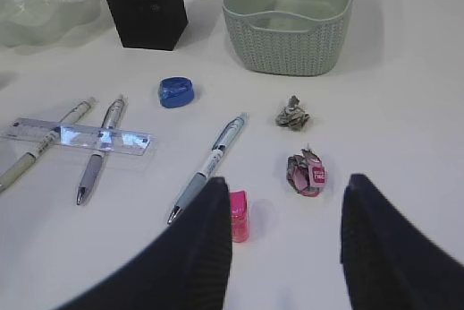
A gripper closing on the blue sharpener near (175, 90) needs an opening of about four centimetres.
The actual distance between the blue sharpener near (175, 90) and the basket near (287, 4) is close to twenty-five centimetres.
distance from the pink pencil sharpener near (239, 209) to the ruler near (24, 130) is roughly twenty-eight centimetres
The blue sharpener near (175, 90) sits fifty-one centimetres from the camera.
